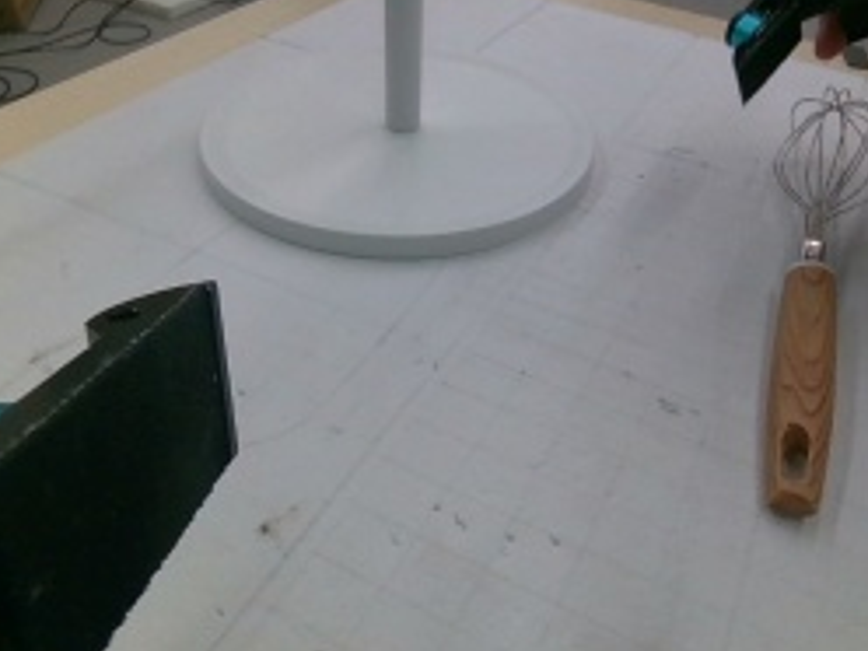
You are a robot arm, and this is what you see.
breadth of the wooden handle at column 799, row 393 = 2.4 cm.
